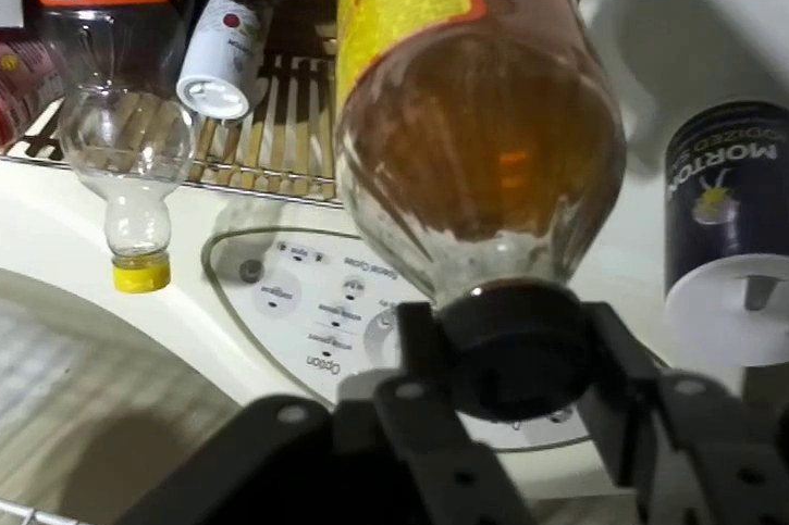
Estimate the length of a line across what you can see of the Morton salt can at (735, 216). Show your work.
Real size ≈ 14.9 cm
Edges: (713, 108), (766, 364)
Size in pixels = √((766 - 713)² + (364 - 108)²) = 261 px
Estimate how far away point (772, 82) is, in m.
0.46
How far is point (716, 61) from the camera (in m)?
0.46
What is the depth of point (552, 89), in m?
0.18
